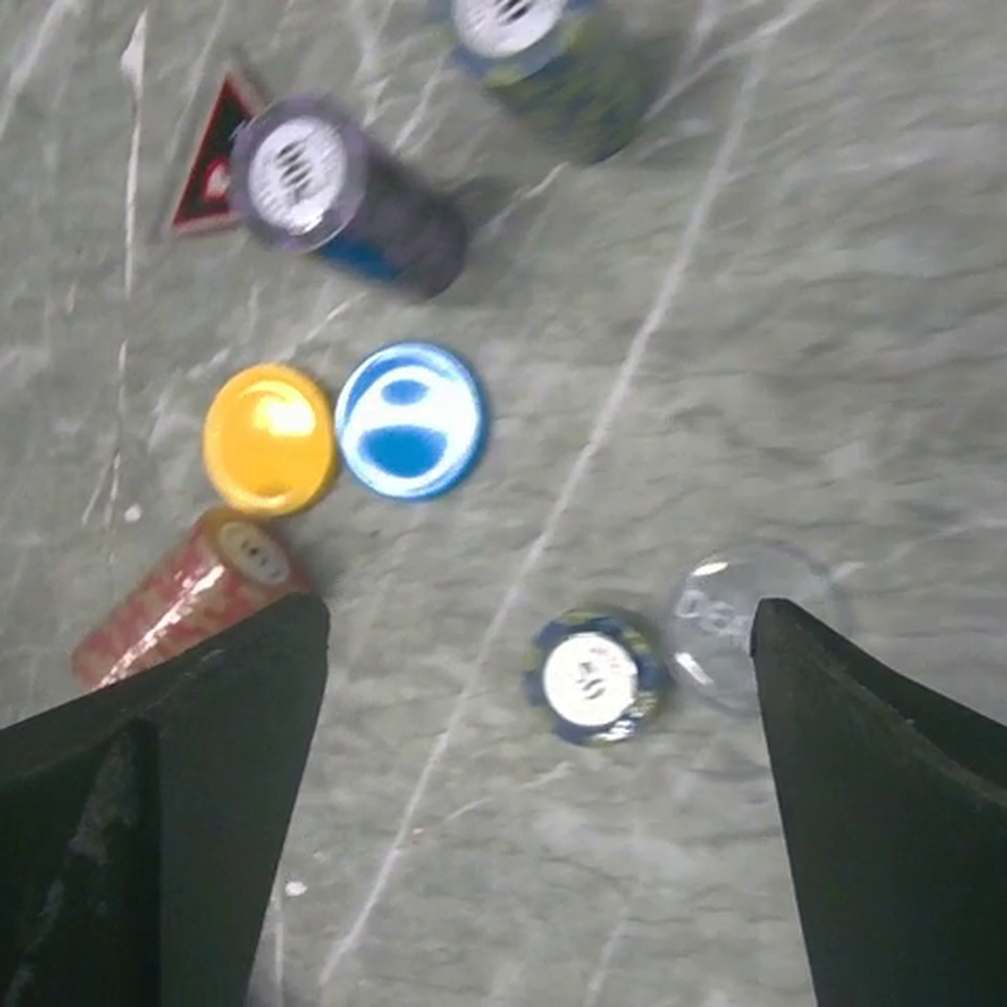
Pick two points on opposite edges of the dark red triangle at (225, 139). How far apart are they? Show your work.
Actual span ≈ 5.4 cm
Endpoints: (200, 232), (244, 76)
Span in pixels = √((244 - 200)² + (232 - 76)²) = 162 px
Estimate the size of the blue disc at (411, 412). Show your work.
Actual span ≈ 4.9 cm
Endpoints: (411, 343), (411, 498)
Span in pixels = 498 - 343 = 155 px
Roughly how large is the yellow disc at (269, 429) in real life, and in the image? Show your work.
Actual span ≈ 4.9 cm
Endpoints: (269, 366), (269, 515)
Span in pixels = 515 - 366 = 149 px
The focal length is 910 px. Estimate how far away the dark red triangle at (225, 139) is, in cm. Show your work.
Depth = focal length × actual span / span in pixels = 910 × 5.4 / 162 = 30.3 cm
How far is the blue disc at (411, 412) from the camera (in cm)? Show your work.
Depth = focal length × actual span / span in pixels = 910 × 4.9 / 155 = 28.8 cm
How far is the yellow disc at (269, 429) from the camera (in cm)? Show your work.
Depth = focal length × actual span / span in pixels = 910 × 4.9 / 149 = 29.9 cm
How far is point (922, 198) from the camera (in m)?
0.25
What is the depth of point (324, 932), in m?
0.31
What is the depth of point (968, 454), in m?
0.25
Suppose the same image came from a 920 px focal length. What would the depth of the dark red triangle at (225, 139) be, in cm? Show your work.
Depth = focal length × actual span / span in pixels = 920 × 5.4 / 162 = 30.7 cm
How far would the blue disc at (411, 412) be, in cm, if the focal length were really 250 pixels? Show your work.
Depth = focal length × actual span / span in pixels = 250 × 4.9 / 155 = 7.9 cm
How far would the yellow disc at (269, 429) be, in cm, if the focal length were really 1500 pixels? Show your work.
Depth = focal length × actual span / span in pixels = 1500 × 4.9 / 149 = 49.3 cm
